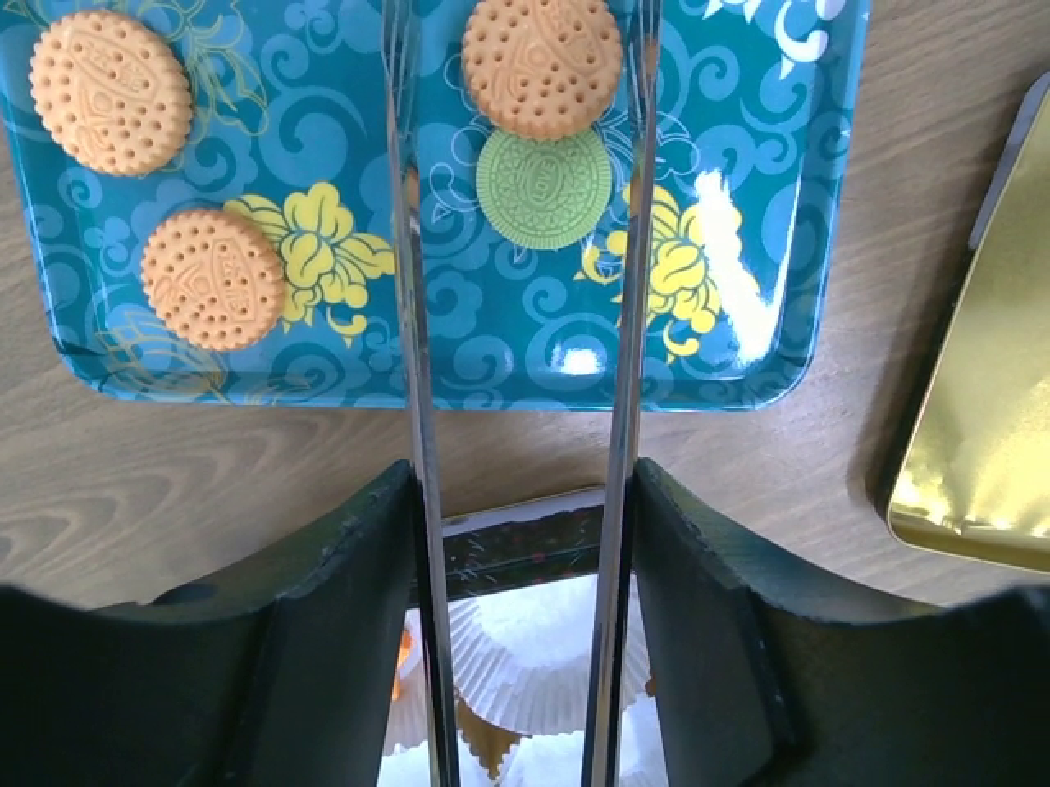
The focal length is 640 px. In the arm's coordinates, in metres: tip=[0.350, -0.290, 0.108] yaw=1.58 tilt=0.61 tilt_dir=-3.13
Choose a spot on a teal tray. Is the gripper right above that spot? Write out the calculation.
Teal tray: at (493, 353)
Going straight down, the gripper lands at: (525, 384)
Error right in the picture ≈ -0.012 m
Error up in the picture ≈ 0.010 m
Picture right, in the arm's axes = (cos(yaw), sin(yaw)) = (cos(1.58), sin(1.58)) = (-0.009, 1.000)
Picture up, in the arm's axes = (-sin(yaw), cos(yaw)) = (-1.000, -0.009)
Move = error right × picture right + error up × picture up = -0.012 × (-0.009, 1.000) + 0.010 × (-1.000, -0.009) = (-0.010, -0.012) m
Goal = tip + move = (0.350, -0.290) + (-0.010, -0.012) = (0.340, -0.302) m
Length of the move = √((-0.010)² + (-0.012)²) = 0.016 m
Lined up (within 0.02 m)? 0.016 < 0.02, so yes
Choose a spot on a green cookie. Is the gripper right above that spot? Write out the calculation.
Green cookie: at (543, 187)
Going straight down, the gripper lands at: (525, 384)
Error right in the picture ≈ 0.007 m
Error up in the picture ≈ 0.067 m
Picture right, in the arm's axes = (cos(yaw), sin(yaw)) = (cos(1.58), sin(1.58)) = (-0.009, 1.000)
Picture up, in the arm's axes = (-sin(yaw), cos(yaw)) = (-1.000, -0.009)
Move = error right × picture right + error up × picture up = 0.007 × (-0.009, 1.000) + 0.067 × (-1.000, -0.009) = (-0.067, 0.006) m
Goal = tip + move = (0.350, -0.290) + (-0.067, 0.006) = (0.283, -0.284) m
Length of the move = √((-0.067)² + 0.006²) = 0.067 m
Lined up (within 0.02 m)? 0.067 ≥ 0.02, so no
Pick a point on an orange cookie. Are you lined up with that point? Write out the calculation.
Orange cookie: at (542, 66)
Going straight down, the gripper lands at: (525, 384)
Error right in the picture ≈ 0.007 m
Error up in the picture ≈ 0.101 m
Picture right, in the arm's axes = (cos(yaw), sin(yaw)) = (cos(1.58), sin(1.58)) = (-0.009, 1.000)
Picture up, in the arm's axes = (-sin(yaw), cos(yaw)) = (-1.000, -0.009)
Move = error right × picture right + error up × picture up = 0.007 × (-0.009, 1.000) + 0.101 × (-1.000, -0.009) = (-0.101, 0.006) m
Goal = tip + move = (0.350, -0.290) + (-0.101, 0.006) = (0.249, -0.284) m
Length of the move = √((-0.101)² + 0.006²) = 0.101 m
Lined up (within 0.02 m)? 0.101 ≥ 0.02, so no
